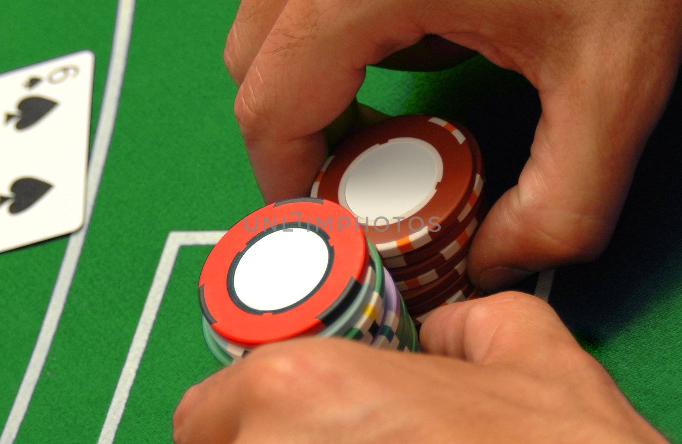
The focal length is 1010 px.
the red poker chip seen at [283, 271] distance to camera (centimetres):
21.7
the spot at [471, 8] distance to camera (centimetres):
23.5
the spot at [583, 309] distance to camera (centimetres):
25.2
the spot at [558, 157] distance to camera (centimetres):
23.1
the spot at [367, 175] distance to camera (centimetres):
26.3
